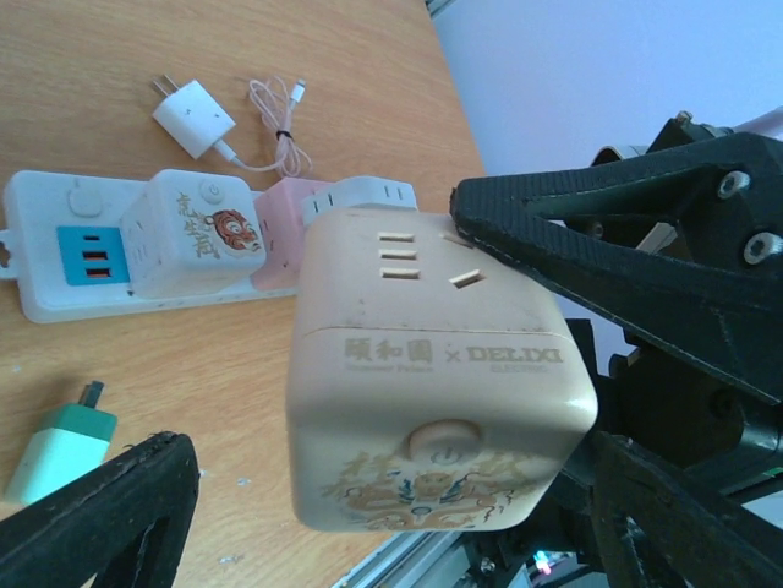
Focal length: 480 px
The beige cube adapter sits 7.7 centimetres from the camera.
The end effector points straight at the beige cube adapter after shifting 0.8 centimetres to the right and 2.3 centimetres up.
